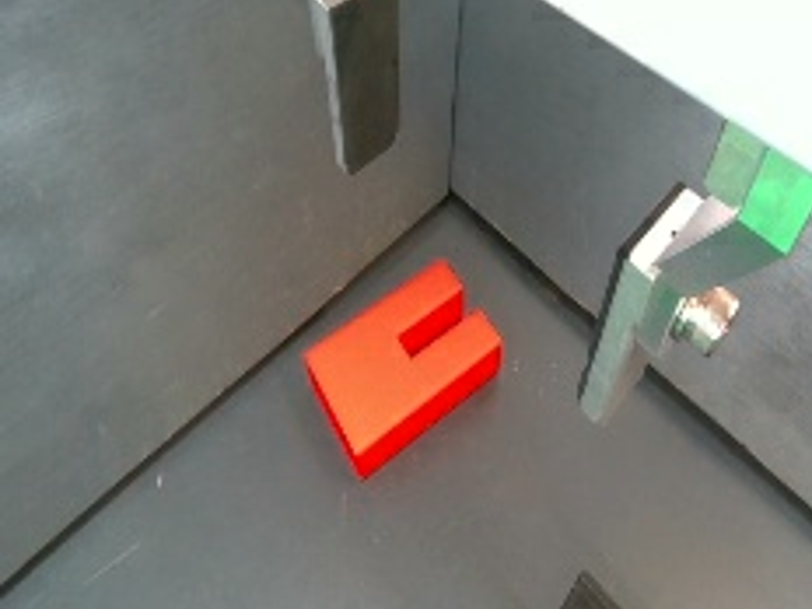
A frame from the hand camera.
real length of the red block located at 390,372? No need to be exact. About 100mm.
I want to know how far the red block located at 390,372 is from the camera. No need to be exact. The red block located at 390,372 sits about 316mm away.
